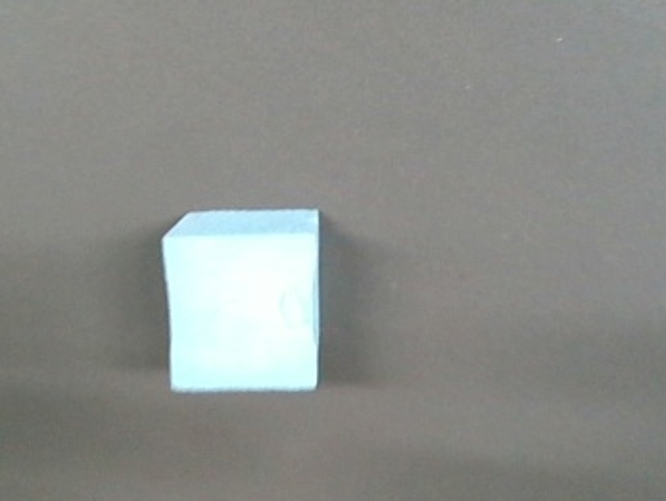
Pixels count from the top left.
Q1. how far the blue block at pixel (242, 302) from point (308, 379)
Tell me briefly.
A1. Close to 1.5 in.

Q2. I'd like the distance from the camera to the blue block at pixel (242, 302). Tell me briefly.
A2. 11.1 in from the camera.

Q3. What's the distance to point (444, 329) from the camera position? Tell me briefly.
A3. 13.7 in.

Q4. Camera distance of point (212, 285)? Tell me briefly.
A4. Close to 11.0 in.

